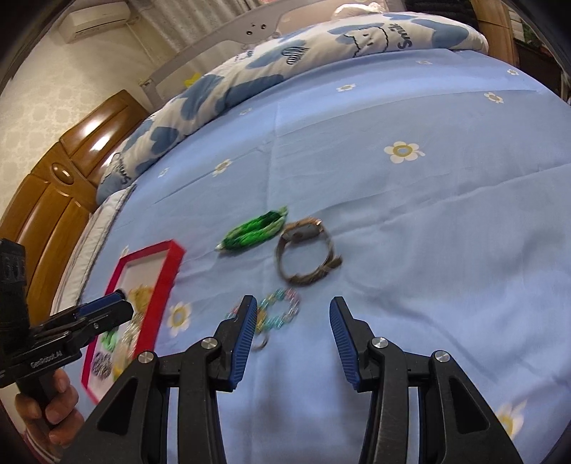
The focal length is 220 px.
Does the brown wristwatch fit in 3 centimetres of space side to side? (yes/no)
no
Guess how far the brown wristwatch is from the lens. Answer in cm. No need to be exact. Leave out the unit.
21
